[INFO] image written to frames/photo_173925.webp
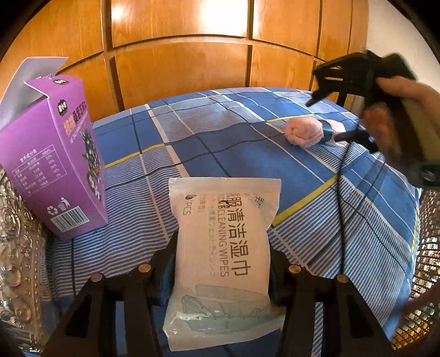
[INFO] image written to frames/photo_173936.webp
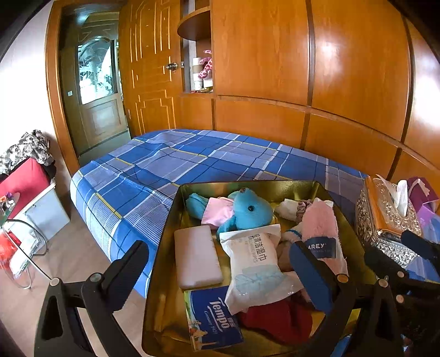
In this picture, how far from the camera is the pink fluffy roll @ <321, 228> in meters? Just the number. 0.173
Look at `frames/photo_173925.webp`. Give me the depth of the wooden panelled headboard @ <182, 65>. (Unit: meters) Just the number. 0.335
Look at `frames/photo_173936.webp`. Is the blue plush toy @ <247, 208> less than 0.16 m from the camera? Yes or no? No.
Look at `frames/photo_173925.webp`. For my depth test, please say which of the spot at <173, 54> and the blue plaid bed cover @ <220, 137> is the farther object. spot at <173, 54>
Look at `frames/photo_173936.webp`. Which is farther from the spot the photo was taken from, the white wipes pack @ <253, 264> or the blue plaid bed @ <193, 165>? blue plaid bed
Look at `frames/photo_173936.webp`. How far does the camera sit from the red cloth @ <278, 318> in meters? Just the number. 0.134
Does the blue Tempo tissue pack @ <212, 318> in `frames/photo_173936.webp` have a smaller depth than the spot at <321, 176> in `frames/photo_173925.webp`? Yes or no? Yes.
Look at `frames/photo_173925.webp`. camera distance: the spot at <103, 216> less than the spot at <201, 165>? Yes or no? Yes.
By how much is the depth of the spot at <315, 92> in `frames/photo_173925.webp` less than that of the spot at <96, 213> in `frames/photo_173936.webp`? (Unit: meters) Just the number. 0.154
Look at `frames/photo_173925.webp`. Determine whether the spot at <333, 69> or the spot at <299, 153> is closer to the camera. spot at <333, 69>
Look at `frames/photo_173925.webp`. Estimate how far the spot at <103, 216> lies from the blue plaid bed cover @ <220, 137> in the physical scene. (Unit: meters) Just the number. 0.175
